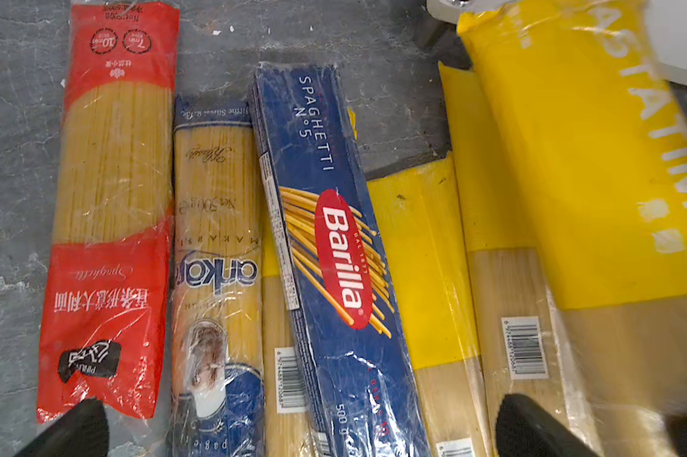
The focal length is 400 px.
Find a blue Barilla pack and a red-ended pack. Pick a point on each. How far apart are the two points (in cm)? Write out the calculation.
Blue Barilla pack: pixel (331, 251), depth ≈ 25.6 cm
Red-ended pack: pixel (107, 291), depth ≈ 26.2 cm
Offset in the image plane ≈ 14.7 cm
Depth offset = 26.2 − 25.6 = 0.6 cm
Total distance = √(offset in the image plane² + depth offset²) = √(14.7² + 0.6²) = 14.7 cm
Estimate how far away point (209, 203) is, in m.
0.287
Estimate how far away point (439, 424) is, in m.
0.283
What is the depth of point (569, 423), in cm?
26.6
